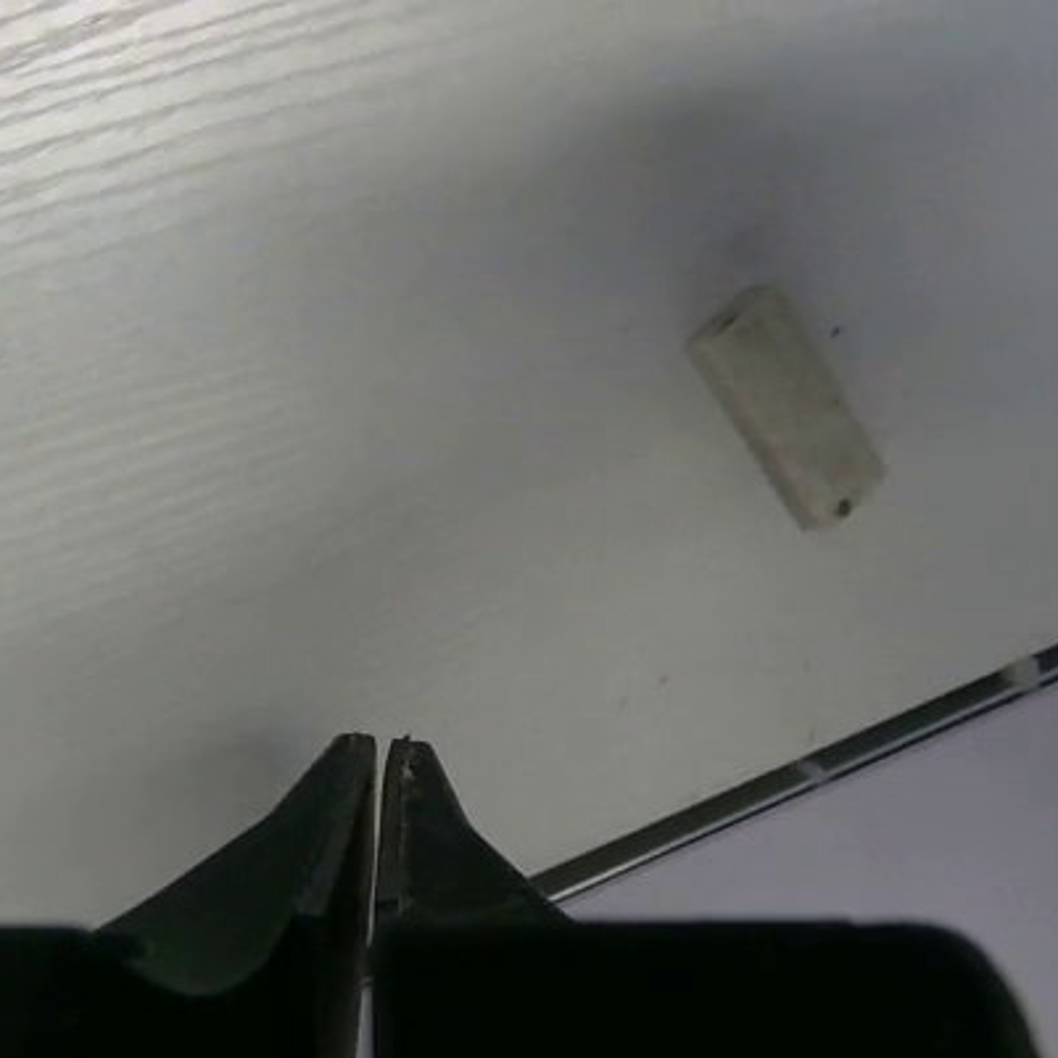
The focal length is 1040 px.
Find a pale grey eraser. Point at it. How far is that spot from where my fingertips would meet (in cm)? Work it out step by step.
Where the fingertips would meet: at (380, 760), depth ≈ 14.9 cm
Pale grey eraser: at (758, 357), depth ≈ 22.1 cm
Ahead = object depth - fingertip depth = 22.1 - 14.9 = 7.2 cm
Right of the fingertips ≈ 7.8 cm
Down from the fingertips ≈ -7.8 cm
Total distance = sqrt(ahead^2 + right^2 + down^2) = sqrt(7.2^2 + 7.8^2 + (-7.8)^2) = 13.2 cm
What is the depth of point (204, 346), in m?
0.206
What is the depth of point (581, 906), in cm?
26.2
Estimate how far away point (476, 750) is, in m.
0.246
